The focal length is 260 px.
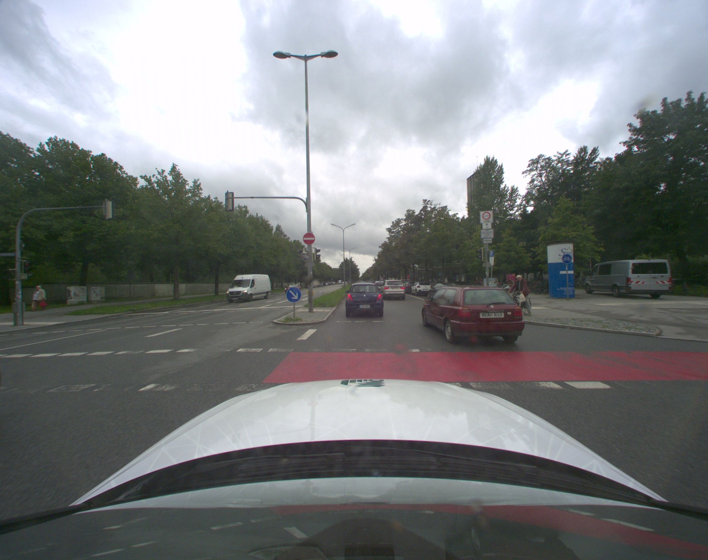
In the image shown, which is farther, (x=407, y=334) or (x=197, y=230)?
(x=197, y=230)

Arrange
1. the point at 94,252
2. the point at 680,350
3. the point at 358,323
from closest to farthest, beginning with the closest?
the point at 680,350 → the point at 358,323 → the point at 94,252

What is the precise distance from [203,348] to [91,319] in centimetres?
1495

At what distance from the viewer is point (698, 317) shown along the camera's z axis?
966 centimetres

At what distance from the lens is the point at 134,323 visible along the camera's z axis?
473 inches

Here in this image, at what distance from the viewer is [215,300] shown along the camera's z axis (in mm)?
28370

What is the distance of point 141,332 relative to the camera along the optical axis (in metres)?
9.09

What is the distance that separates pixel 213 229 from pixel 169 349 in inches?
884

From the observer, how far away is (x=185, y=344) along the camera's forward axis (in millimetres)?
6701

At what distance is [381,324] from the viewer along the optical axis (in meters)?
9.59

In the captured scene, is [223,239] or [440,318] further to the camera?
[223,239]

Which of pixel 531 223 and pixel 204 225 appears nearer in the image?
pixel 204 225

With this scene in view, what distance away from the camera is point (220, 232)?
27638 mm

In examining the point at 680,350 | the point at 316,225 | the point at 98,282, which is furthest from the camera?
the point at 98,282

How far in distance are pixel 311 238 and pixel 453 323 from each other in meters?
8.55

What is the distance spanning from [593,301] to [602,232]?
43.7 feet

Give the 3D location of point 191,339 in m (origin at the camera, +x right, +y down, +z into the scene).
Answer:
(-4.61, 1.66, 7.28)

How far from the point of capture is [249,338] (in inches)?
284

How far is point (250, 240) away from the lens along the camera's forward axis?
33.6 metres

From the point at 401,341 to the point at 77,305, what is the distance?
95.6ft

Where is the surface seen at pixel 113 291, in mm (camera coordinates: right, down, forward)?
(-28918, 1491, 31171)

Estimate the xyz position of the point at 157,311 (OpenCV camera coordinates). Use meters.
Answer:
(-14.69, 2.34, 19.35)

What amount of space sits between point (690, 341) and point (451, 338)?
603 cm
